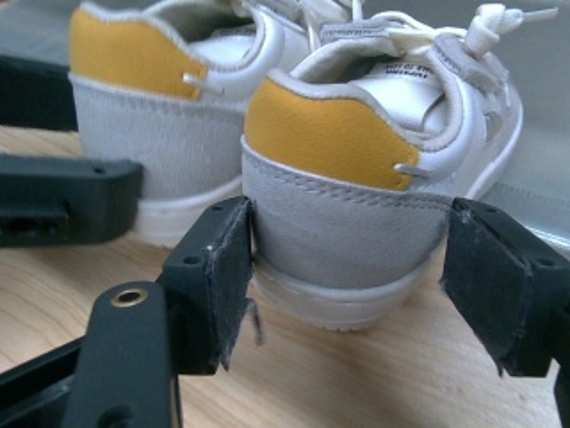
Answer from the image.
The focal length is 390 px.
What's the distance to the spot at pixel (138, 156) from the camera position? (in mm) roughly 113 mm
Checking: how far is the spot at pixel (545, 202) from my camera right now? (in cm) roughly 15.1 cm
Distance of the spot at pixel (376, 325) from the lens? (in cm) roughly 13.4 cm
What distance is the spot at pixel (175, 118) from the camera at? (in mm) roughly 102 mm
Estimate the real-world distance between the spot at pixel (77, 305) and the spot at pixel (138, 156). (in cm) roughly 7.5 cm
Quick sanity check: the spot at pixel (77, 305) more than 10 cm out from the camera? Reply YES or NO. YES
